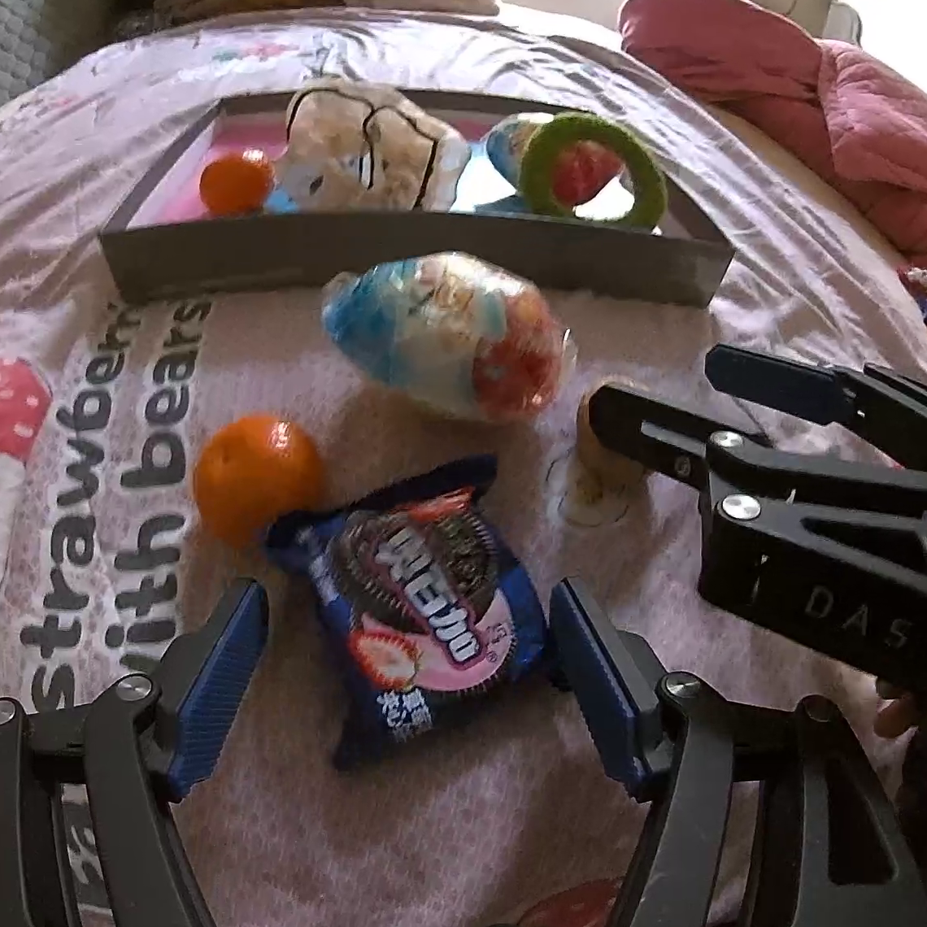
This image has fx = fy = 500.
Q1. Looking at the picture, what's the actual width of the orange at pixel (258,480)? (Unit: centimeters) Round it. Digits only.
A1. 4

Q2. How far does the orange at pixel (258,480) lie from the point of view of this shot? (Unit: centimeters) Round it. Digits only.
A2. 12

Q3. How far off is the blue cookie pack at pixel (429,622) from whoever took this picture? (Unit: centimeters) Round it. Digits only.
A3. 11

